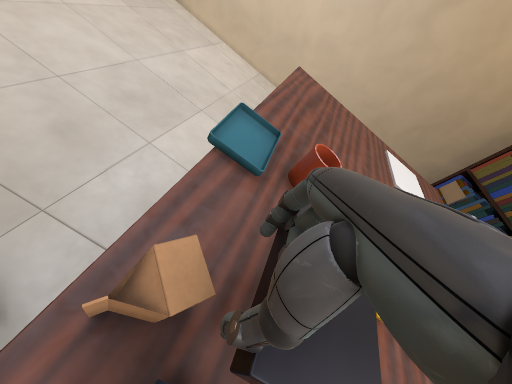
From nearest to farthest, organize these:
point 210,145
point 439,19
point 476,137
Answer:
1. point 210,145
2. point 439,19
3. point 476,137

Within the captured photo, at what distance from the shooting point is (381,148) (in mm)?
1048

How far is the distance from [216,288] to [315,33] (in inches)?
112.54

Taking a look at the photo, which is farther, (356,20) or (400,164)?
(356,20)

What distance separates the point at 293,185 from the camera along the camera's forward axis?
45.7 cm

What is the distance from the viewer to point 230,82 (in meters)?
2.152

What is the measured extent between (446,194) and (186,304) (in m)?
2.988

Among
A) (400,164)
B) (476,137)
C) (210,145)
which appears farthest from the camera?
(476,137)

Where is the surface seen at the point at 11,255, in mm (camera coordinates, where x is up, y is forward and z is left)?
(-219, 693, 842)

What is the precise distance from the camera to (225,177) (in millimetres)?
371

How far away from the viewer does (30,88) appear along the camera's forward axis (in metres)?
1.022

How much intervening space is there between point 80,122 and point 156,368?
132.0 centimetres

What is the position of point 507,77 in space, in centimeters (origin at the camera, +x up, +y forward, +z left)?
(112.8, 198.1, -247.7)

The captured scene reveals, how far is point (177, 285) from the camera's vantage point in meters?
0.169

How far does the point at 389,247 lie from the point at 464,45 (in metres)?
3.083

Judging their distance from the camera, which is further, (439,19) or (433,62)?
(433,62)

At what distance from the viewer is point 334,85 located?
2511 millimetres

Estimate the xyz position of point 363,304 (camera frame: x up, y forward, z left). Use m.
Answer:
(-0.112, 0.200, -0.107)

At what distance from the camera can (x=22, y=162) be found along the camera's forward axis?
0.845 metres

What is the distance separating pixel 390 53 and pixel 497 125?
1.444 meters

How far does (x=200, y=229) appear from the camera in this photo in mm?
292

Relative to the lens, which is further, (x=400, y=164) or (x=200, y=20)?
(x=200, y=20)

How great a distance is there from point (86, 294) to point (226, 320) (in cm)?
15.1
